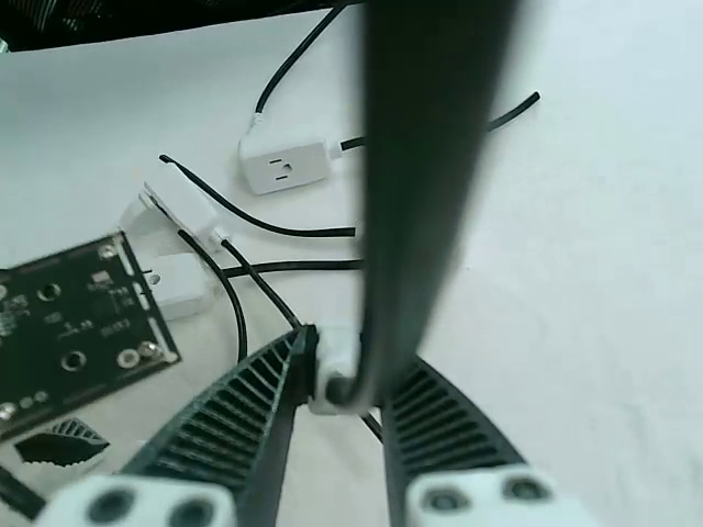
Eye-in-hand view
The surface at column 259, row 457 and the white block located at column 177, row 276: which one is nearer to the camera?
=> surface at column 259, row 457
